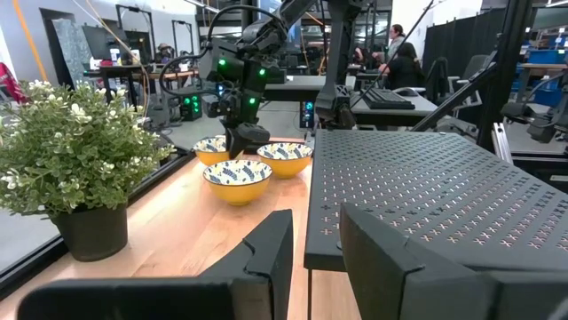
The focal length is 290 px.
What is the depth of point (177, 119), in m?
3.846
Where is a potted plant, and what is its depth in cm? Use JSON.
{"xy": [80, 155], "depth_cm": 28.9}
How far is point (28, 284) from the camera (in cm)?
32.7
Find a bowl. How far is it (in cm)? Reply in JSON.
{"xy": [233, 188], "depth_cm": 46.8}
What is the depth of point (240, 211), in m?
0.489
